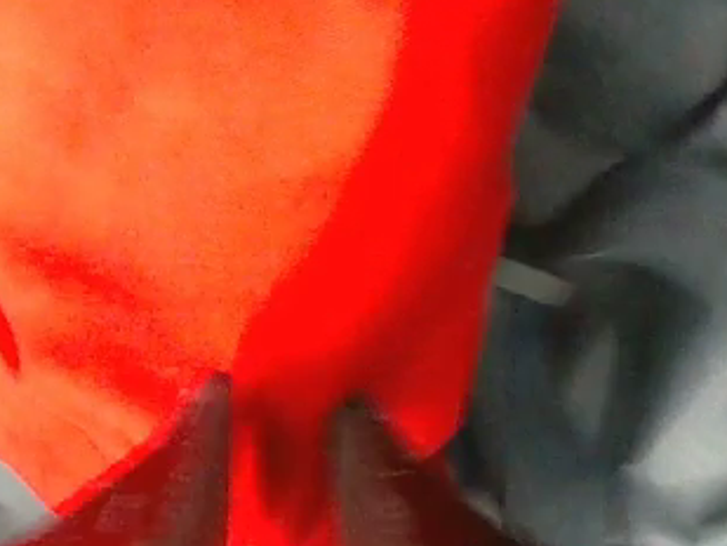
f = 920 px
**Question:** What's the range from the camera to the surface at (x=283, y=420)? Report lengths in inches.
**Answer:** about 5.5 inches

**Question:** how far is it the surface at (x=469, y=111) to the red garment located at (x=125, y=67)
Report lengths in inches.
**Answer:** about 2.7 inches

**Question:** Work out how far the red garment located at (x=125, y=67) is from the camera's viewpoint. Report lengths in inches.
**Answer:** about 6.7 inches

**Question:** How much distance separates the camera from the surface at (x=370, y=257)? Report lengths in inches.
**Answer:** about 5.8 inches

